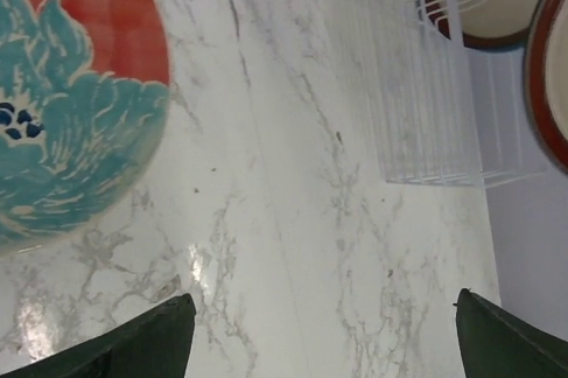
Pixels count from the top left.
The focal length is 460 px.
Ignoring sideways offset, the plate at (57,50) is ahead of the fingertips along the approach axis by 5.9 in.
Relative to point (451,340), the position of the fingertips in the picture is higher.
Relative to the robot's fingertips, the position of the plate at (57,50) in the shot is higher.
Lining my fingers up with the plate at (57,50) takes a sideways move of 5.5 in left.
